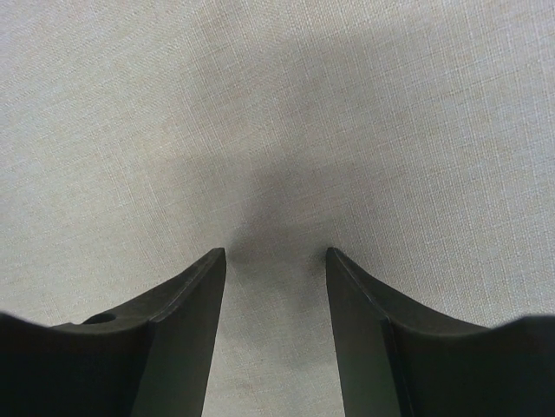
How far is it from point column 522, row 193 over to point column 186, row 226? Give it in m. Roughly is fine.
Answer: It's about 0.14 m.
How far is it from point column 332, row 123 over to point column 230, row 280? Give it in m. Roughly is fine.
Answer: It's about 0.09 m.
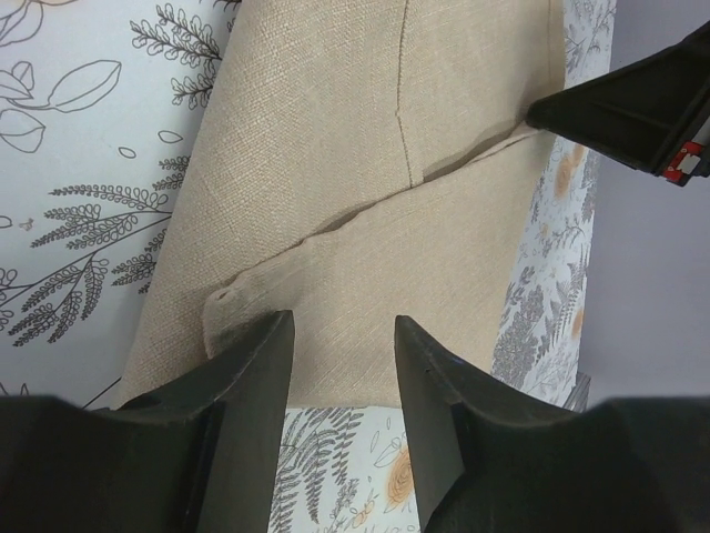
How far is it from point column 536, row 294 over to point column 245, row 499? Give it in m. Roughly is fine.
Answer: It's about 0.37 m.
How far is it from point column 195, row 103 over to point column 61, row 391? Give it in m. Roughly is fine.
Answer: It's about 0.09 m.
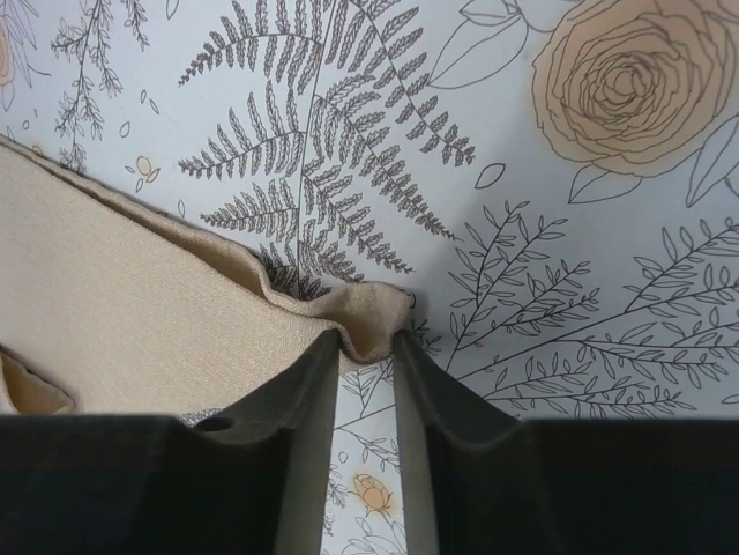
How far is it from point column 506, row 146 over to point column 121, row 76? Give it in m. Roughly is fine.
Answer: It's about 0.13 m.
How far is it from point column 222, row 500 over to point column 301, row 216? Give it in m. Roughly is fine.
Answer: It's about 0.11 m.
